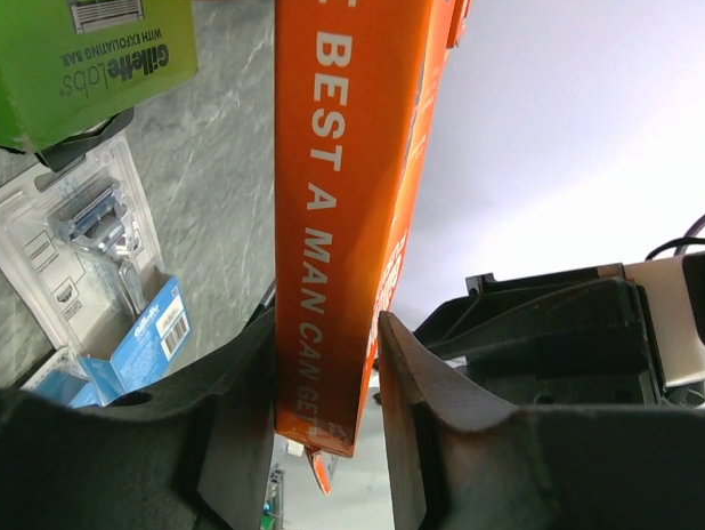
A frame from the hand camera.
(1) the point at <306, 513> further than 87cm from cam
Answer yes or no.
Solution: yes
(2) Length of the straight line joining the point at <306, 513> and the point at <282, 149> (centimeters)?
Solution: 194.4cm
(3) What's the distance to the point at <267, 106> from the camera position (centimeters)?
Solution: 47.9cm
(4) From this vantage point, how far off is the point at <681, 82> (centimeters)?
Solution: 58.3cm
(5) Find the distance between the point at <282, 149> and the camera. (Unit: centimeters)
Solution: 9.0cm
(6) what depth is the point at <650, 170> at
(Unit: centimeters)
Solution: 66.0cm
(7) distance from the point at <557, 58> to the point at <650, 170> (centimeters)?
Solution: 22.5cm
